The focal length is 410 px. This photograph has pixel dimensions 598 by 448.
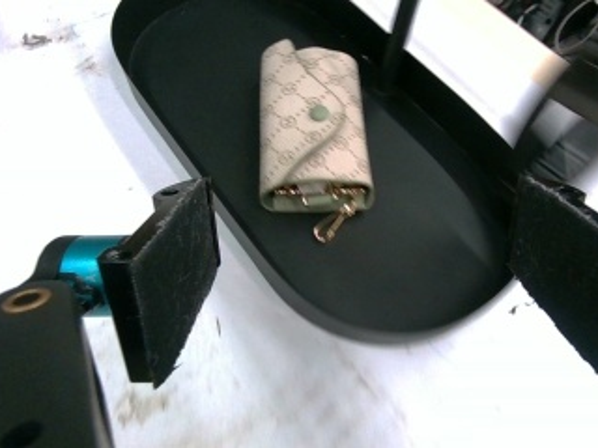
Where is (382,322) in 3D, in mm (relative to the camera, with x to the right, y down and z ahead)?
(41, 48, 197)

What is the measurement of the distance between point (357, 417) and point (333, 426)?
0.039 feet

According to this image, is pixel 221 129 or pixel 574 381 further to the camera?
pixel 221 129

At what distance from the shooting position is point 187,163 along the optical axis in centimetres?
22.7

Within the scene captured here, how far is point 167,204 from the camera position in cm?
9.3

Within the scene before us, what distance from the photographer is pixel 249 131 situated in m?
0.255

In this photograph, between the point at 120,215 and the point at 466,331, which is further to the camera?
the point at 120,215

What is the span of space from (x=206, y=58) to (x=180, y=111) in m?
0.049

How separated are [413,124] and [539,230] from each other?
0.179m

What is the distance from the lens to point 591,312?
0.077 meters

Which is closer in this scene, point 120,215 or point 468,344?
point 468,344

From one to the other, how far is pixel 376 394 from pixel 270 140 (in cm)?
13.8

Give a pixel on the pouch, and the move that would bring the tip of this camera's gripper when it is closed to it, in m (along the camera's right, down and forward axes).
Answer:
(313, 122), offset (-0.010, -0.061, 0.105)

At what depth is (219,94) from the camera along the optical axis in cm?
26.9

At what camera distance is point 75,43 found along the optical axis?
0.287m

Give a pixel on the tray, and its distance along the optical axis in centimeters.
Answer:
(421, 279), 20.8 centimeters

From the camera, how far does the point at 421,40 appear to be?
1.020 ft

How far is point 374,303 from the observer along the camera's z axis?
0.664 ft

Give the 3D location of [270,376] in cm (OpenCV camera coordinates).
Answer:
(-1.3, 7.0, 18.9)
